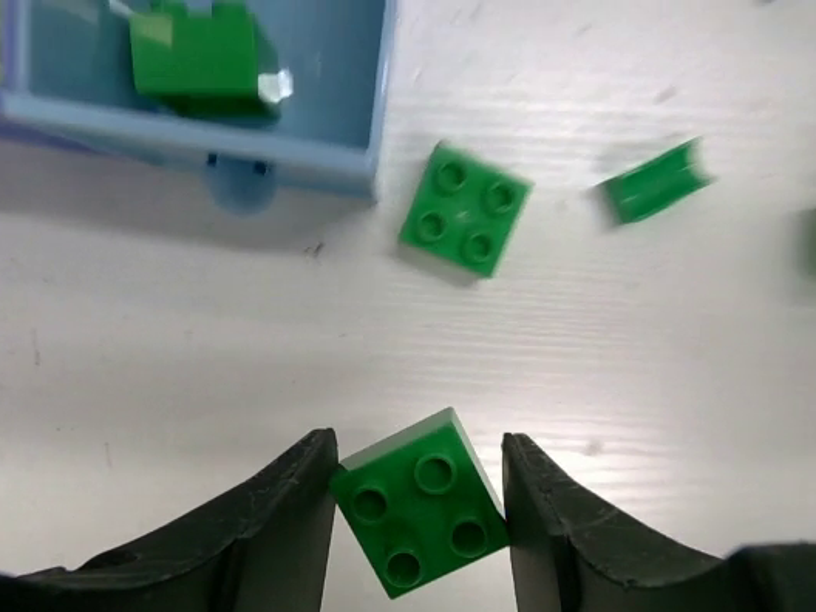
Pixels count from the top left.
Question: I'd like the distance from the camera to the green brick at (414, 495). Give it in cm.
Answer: 13.1 centimeters

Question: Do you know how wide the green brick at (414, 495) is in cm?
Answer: 3.1 centimeters

